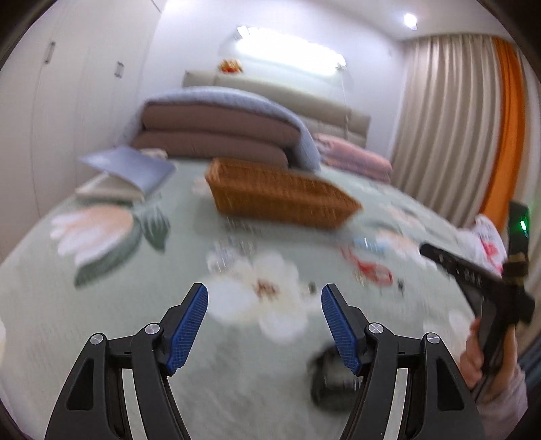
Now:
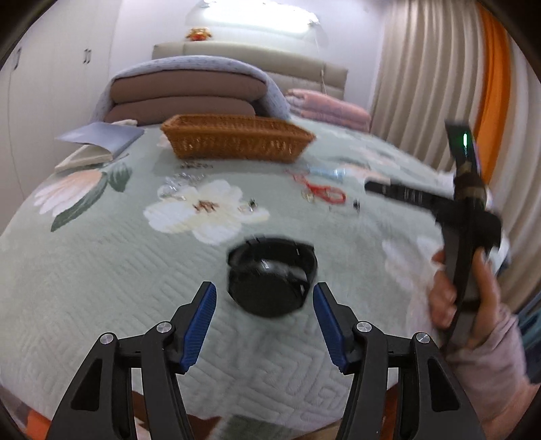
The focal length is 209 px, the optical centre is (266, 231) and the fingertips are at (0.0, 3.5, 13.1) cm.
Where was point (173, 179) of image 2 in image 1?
[222, 246]
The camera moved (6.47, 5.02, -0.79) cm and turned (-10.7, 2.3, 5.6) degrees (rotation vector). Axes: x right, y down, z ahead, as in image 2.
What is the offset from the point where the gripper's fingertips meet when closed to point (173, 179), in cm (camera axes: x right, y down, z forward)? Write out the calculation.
In image 1: (222, 246)
Lens distortion: too large to triangulate
Estimated depth ≈ 27.5 cm
Right of the camera ≈ -13.4 cm
Down from the camera ≈ -7.4 cm
Offset = (right, down, depth) - fingertips = (-13.4, -7.4, 27.5) - (0.0, 3.5, 13.1) = (-13.4, -10.9, 14.4) cm
Would closing now pinch that exact spot? no
